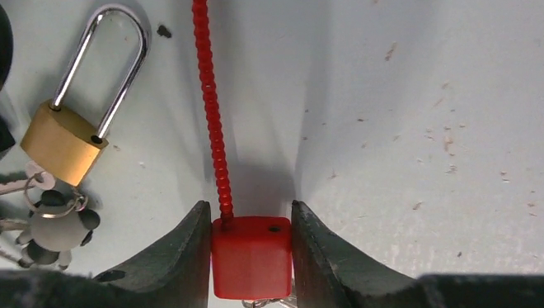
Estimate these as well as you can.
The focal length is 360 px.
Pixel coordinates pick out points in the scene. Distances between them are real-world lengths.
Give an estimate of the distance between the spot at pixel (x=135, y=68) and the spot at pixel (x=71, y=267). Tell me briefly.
~5.3 inches
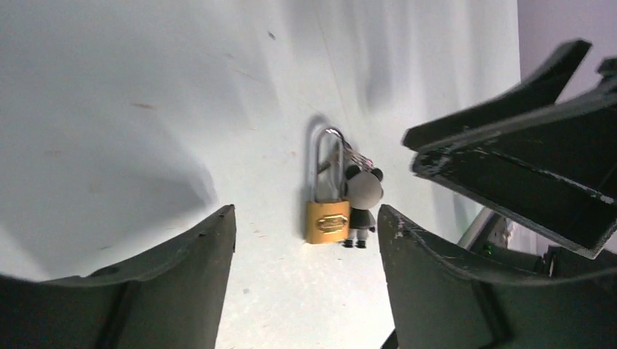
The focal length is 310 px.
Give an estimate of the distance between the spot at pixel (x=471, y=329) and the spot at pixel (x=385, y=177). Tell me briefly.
~7.7 inches
